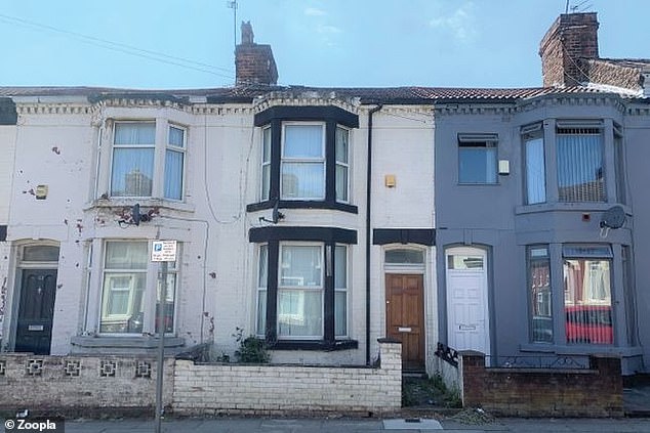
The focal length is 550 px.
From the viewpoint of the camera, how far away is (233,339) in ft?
38.7

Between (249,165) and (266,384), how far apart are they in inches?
210

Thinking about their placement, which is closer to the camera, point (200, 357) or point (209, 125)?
point (200, 357)

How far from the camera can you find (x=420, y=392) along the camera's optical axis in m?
10.1

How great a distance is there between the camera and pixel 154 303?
37.2 feet

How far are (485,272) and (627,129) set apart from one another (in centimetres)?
456

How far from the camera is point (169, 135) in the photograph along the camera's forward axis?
39.7 ft

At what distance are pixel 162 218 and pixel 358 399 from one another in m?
5.64

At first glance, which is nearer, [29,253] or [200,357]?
[200,357]

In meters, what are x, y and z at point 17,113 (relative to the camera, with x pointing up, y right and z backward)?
(2.40, -7.12, -12.65)

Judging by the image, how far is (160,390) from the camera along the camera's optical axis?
696 centimetres

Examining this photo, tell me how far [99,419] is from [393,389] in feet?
15.5

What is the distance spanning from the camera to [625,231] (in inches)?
457

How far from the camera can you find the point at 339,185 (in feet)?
40.2

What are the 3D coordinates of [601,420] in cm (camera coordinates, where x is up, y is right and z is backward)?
(-321, 435, -858)

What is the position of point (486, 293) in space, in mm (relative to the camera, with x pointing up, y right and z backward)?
(-1711, 3593, -12133)

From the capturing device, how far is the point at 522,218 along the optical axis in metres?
12.0

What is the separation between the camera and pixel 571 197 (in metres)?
11.7

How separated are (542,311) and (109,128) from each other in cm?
1020

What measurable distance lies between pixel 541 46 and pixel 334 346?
10.9 meters
